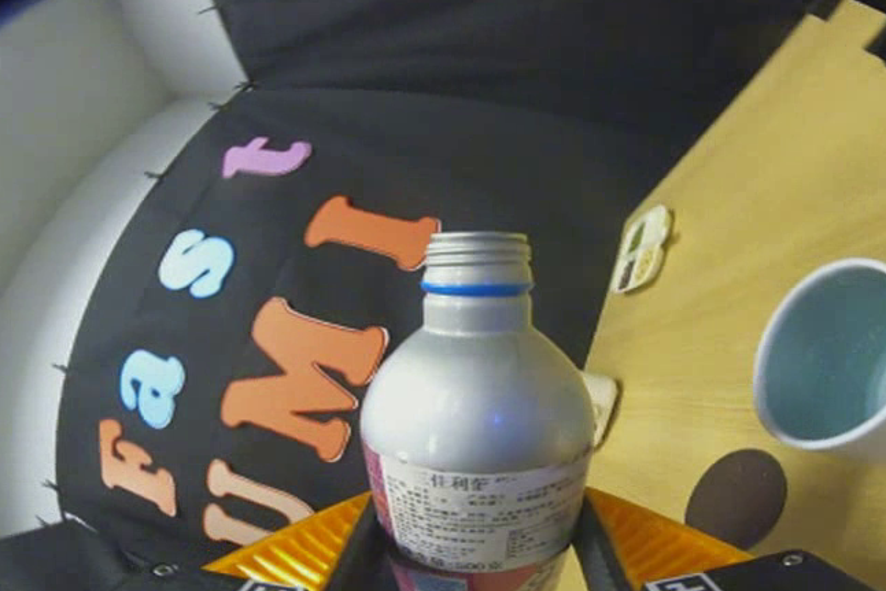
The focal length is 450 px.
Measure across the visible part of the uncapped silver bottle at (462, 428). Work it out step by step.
Physical span: about 6.0 cm
Edges: (364, 402), (589, 463)
Span in the image = sqrt((589 - 364)^2 + (463 - 402)^2) = 233 px
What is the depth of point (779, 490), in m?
0.181
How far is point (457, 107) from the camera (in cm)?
90.0
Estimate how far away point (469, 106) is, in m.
0.895
